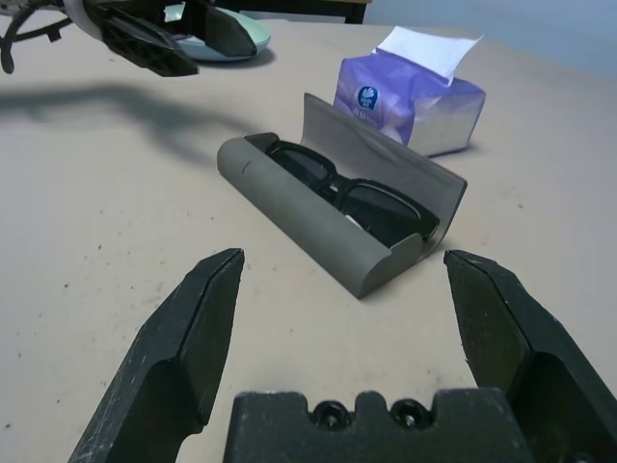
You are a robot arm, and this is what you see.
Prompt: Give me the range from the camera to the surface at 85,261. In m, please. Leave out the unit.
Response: 0.189

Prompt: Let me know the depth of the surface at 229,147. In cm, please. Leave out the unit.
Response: 26.4

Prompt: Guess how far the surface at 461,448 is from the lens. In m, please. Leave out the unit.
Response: 0.054

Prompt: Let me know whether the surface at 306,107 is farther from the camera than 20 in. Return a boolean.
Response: False

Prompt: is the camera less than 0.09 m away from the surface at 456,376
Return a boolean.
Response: False

